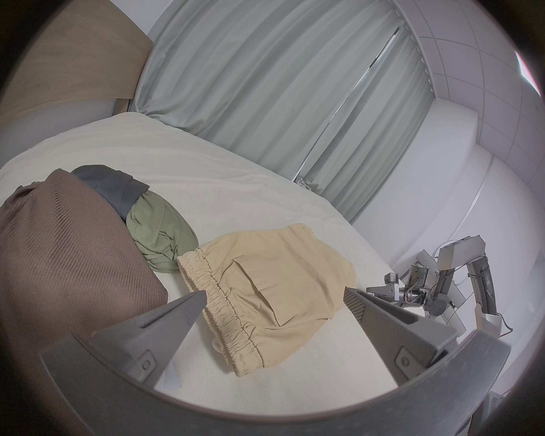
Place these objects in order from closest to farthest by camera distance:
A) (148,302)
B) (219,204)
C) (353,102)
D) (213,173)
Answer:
(148,302) → (219,204) → (213,173) → (353,102)

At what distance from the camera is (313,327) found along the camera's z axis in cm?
18.4

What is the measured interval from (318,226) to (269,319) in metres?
0.564

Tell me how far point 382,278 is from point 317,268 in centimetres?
58.5

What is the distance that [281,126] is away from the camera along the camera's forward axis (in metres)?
1.030

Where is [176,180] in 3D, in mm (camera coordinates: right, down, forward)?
(-249, -99, 335)

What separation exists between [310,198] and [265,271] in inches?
39.64

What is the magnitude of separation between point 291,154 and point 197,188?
1.052m

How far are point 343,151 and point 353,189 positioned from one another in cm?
58.4

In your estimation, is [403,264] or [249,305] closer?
[249,305]

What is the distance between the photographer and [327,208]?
1.222 metres

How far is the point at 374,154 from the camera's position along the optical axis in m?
1.455

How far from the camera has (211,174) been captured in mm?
477

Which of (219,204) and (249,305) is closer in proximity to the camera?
(249,305)

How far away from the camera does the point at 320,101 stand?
960 mm

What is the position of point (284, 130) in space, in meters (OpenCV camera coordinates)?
(0.098, -0.696, 1.064)

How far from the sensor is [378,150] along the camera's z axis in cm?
142.2

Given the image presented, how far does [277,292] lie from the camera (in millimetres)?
206

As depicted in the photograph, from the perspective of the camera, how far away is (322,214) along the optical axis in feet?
3.061

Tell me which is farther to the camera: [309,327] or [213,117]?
[213,117]

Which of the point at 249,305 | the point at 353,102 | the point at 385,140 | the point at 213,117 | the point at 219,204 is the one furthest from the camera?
the point at 385,140

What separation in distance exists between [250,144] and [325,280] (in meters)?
1.083

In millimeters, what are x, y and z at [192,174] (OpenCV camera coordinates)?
(-242, -133, 406)
